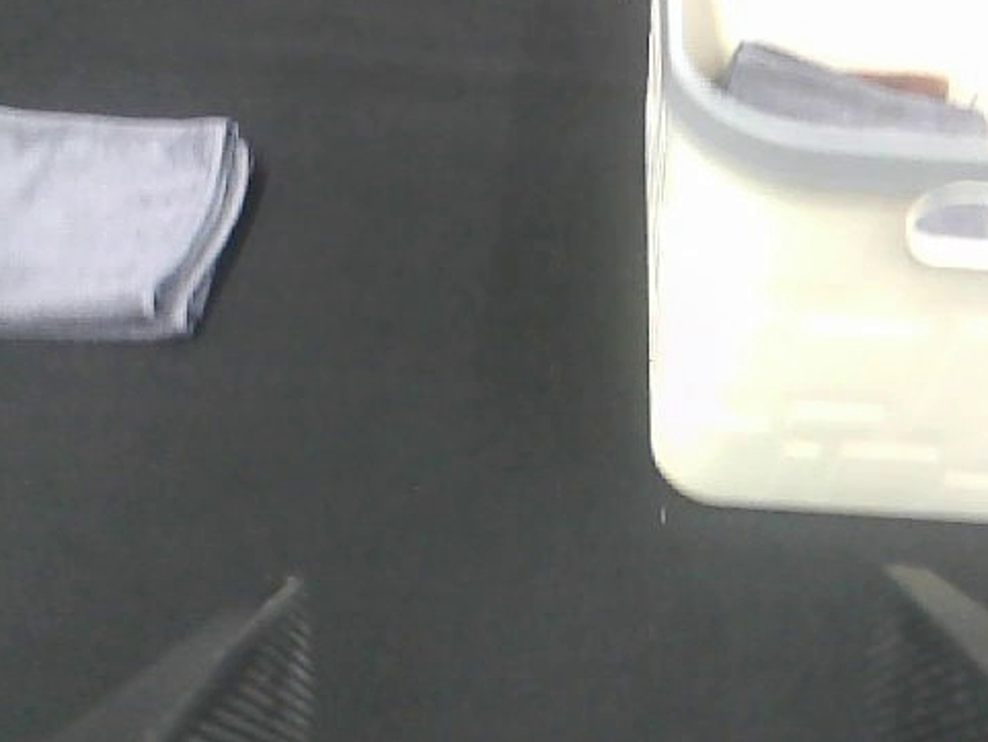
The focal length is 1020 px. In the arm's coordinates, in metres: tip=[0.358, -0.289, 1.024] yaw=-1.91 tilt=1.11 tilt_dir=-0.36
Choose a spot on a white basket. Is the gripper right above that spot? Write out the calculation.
White basket: pixel (913, 375)
Going straight down, the gripper lands: below the image
Gap right in the image ≈ 0.138 m
Gap up in the image ≈ 0.207 m
Image right, in the arm's axes = (cos(yaw), sin(yaw)) = (cos(-1.91), sin(-1.91)) = (-0.333, -0.943)
Image up, in the arm's axes = (-sin(yaw), cos(yaw)) = (0.943, -0.333)
Move = gap right × image right + gap up × image up = 0.138 × (-0.333, -0.943) + 0.207 × (0.943, -0.333) = (0.149, -0.199) m
Target = tip + move = (0.358, -0.289) + (0.149, -0.199) = (0.507, -0.488) m
Length of the move = √(0.149² + (-0.199)²) = 0.249 m
Lined up (within 0.02 m)? 0.249 ≥ 0.02, so no
